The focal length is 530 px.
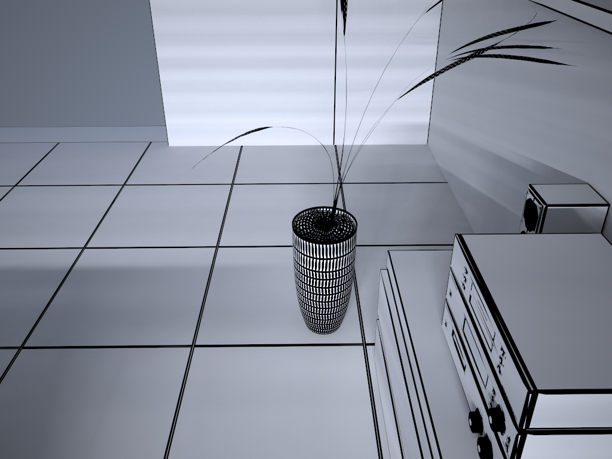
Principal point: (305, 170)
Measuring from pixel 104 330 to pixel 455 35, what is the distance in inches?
85.3

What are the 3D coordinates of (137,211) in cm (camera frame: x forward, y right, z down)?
(267, -85, 21)

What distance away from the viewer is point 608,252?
111 centimetres

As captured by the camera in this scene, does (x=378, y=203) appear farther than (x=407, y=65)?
No

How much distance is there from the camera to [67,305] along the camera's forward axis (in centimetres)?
205

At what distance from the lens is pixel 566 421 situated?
2.70 feet

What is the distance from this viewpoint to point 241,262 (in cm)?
229

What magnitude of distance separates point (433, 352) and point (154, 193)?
1.98 meters

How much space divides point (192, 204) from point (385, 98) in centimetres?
135

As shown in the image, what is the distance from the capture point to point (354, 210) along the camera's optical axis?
268cm

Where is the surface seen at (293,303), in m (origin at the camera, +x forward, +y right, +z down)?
(2.05, -0.05, 0.52)

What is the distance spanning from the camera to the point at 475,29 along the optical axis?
2.45 meters

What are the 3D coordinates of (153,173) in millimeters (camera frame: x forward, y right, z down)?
(3050, -884, 16)

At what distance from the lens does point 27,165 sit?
3.15 meters

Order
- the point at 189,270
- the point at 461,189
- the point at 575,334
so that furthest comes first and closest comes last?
the point at 461,189 > the point at 189,270 > the point at 575,334

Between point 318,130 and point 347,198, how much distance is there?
0.72 meters

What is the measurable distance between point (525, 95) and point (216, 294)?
140 centimetres

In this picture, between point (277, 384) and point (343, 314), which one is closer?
point (277, 384)

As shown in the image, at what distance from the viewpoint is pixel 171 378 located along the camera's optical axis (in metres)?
1.73

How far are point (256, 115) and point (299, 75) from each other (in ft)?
1.23

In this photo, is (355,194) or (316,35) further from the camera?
(316,35)

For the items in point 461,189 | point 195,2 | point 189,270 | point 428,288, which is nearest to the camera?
point 428,288

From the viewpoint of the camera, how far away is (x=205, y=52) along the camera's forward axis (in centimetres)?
313
